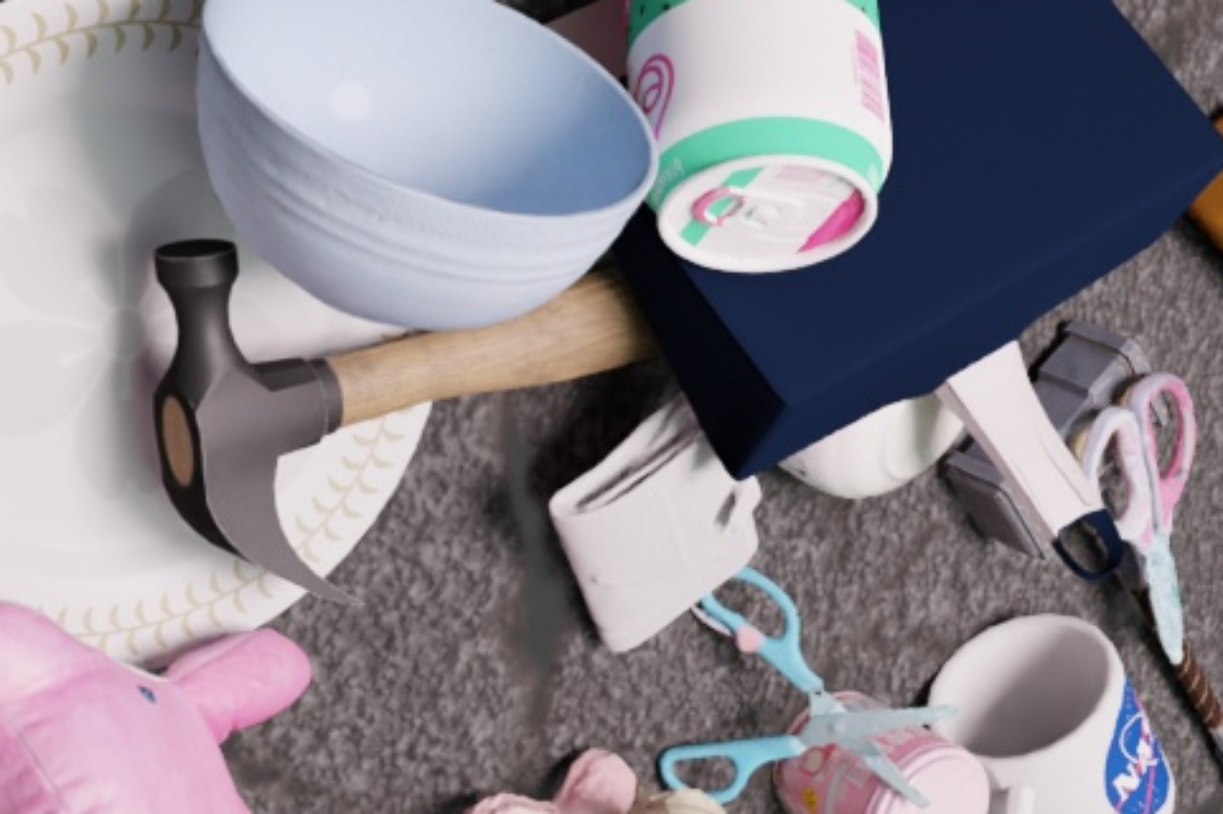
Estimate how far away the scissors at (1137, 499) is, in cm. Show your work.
Edge pixels: (1179, 376), (1166, 659)
Physical size across the view ≈ 13.1 cm
Size in the image = √((1179 - 1166)² + (659 - 376)²) = 283 px
Focal length ≈ 2330 px
Distance = focal length · physical size / size in the image = 2330 · 13.1 / 283 = 107.9 cm
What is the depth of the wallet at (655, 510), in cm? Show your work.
Edge pixels: (591, 622), (761, 482)
Physical size across the view ≈ 8.7 cm
Size in the image = √((761 - 591)² + (622 - 482)²) = 220 px
Distance = focal length · physical size / size in the image = 2330 · 8.7 / 220 = 92.1 cm
